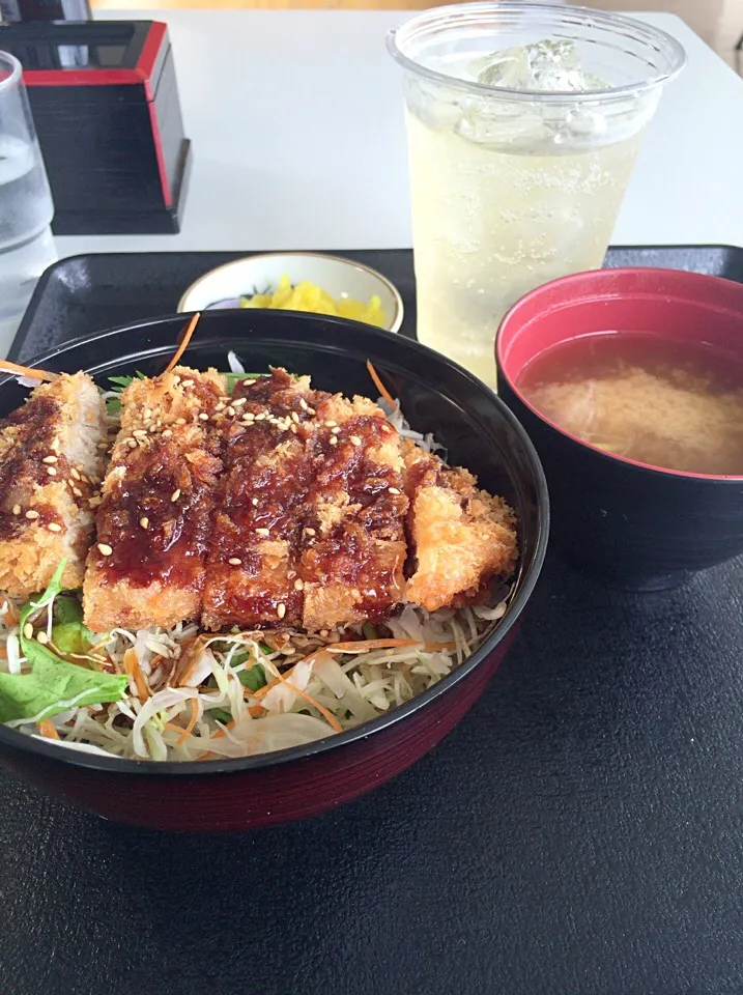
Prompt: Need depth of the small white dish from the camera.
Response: roughly 45.0 cm

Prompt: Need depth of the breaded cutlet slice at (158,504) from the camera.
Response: roughly 32.2 cm

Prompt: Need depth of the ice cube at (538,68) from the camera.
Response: roughly 36.0 cm

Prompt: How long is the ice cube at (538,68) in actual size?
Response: roughly 4.5 cm

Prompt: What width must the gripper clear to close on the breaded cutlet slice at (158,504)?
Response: roughly 3.2 cm

